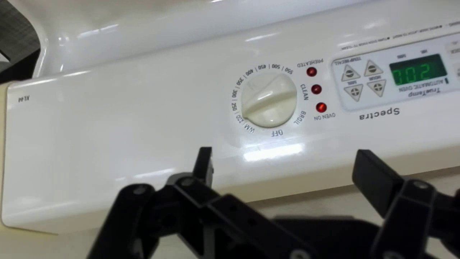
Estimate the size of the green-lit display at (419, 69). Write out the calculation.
Actual size ≈ 4.5 cm
Endpoints: (393, 75), (443, 64)
Size in the image = sqrt((443 - 393)^2 + (75 - 64)^2) = 51 px
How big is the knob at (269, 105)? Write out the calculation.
Actual size ≈ 5.3 cm
Endpoints: (269, 73), (269, 127)
Size in the image = 127 - 73 = 54 px
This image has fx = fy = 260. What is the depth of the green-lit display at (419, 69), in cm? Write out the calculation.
Distance = focal length * actual size / size in the image = 260 * 4.5 / 51 = 22.9 cm
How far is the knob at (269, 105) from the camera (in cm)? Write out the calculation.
Distance = focal length * actual size / size in the image = 260 * 5.3 / 54 = 25.5 cm
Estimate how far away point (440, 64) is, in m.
0.240
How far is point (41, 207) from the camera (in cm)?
25.6
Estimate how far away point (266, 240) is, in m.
0.074
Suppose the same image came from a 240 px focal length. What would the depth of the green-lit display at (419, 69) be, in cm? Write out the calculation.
Distance = focal length * actual size / size in the image = 240 * 4.5 / 51 = 21.2 cm
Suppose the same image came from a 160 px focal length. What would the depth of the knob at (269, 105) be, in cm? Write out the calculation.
Distance = focal length * actual size / size in the image = 160 * 5.3 / 54 = 15.7 cm
